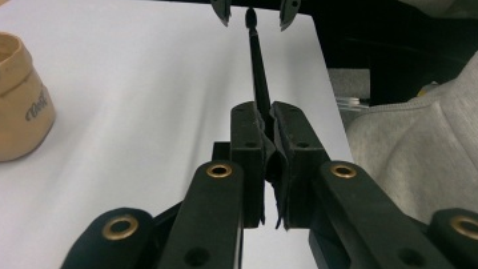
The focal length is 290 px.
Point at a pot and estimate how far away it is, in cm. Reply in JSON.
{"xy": [3, 99], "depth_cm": 21.4}
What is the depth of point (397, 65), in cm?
45.7
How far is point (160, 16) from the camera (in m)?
0.478
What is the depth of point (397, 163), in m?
0.274
